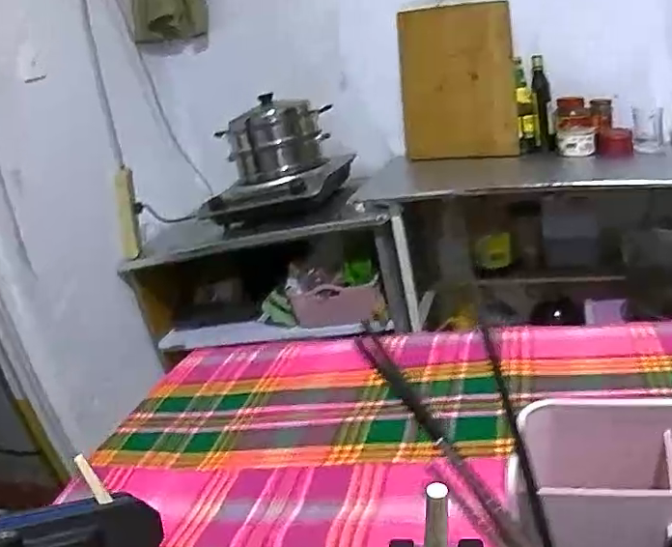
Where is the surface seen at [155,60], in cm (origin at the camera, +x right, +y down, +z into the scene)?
(-58.9, -70.6, 178.3)

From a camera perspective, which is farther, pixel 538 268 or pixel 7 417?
pixel 7 417

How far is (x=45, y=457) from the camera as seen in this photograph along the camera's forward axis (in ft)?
5.055

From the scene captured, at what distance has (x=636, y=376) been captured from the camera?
0.512 metres

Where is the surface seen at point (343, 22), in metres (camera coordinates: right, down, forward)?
(-0.003, -0.744, 1.647)

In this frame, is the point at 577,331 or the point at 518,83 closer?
the point at 577,331

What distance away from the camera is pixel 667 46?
1380mm

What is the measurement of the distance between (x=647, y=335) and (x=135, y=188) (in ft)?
4.587

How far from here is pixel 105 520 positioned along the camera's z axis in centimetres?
14.7

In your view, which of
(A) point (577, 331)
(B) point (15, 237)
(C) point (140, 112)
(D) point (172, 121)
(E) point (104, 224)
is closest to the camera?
(A) point (577, 331)

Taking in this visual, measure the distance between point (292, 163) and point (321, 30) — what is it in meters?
0.479

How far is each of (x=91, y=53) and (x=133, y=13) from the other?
0.278 metres

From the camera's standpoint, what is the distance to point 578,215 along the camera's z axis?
1.515 metres

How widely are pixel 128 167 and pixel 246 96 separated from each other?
0.449m

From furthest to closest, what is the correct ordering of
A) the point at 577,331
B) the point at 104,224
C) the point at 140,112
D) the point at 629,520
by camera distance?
the point at 140,112
the point at 104,224
the point at 577,331
the point at 629,520

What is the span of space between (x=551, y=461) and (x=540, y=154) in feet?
4.491

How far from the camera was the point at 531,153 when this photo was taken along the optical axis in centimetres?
153.6

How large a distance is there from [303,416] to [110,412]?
3.653 ft

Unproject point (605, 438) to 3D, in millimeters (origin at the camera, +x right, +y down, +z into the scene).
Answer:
(136, 80, 270)

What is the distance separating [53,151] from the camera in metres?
1.345

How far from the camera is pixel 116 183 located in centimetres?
151.6

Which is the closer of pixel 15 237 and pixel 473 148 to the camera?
pixel 15 237

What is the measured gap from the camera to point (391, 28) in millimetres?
1615
